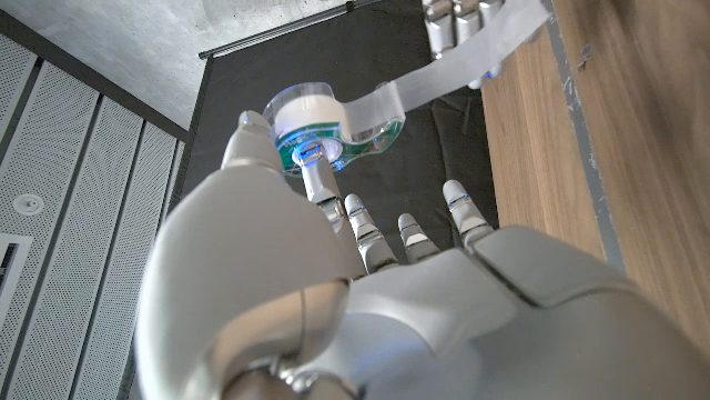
The distance between the lens and pixel column 95, row 73 is 108.9cm.
The actual distance between the tape dispenser located at column 333, row 122 and pixel column 577, row 35 is close to 28.1cm.
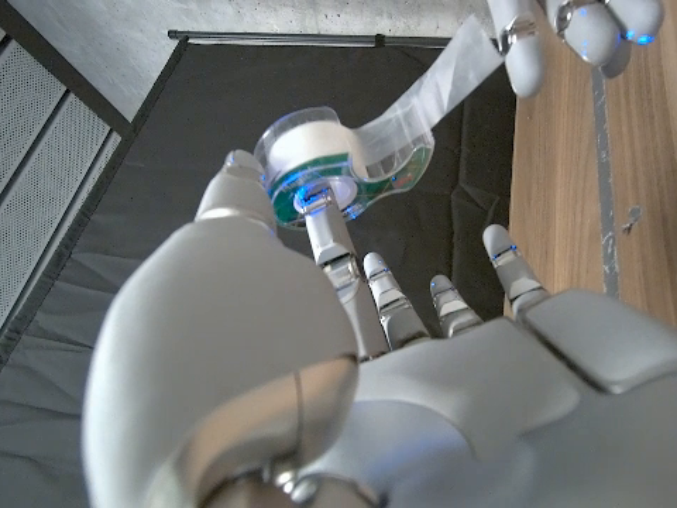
The distance between the lens and the tape roll located at column 316, row 164 is 12.7cm.
The actual distance between the tape roll located at column 316, row 164 and pixel column 35, row 488 is close to 69.0cm.
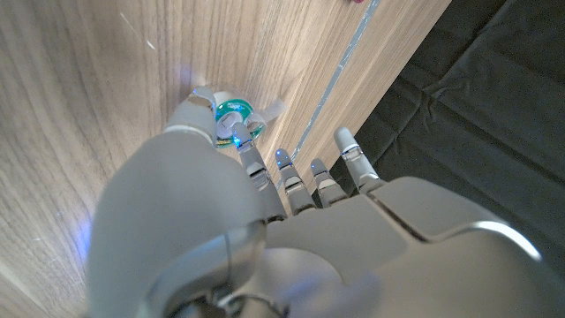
The distance between the lens and pixel column 372, row 162 is 58.6cm.
The actual distance between pixel column 372, row 162 and pixel column 64, row 240 is close to 63.3cm.
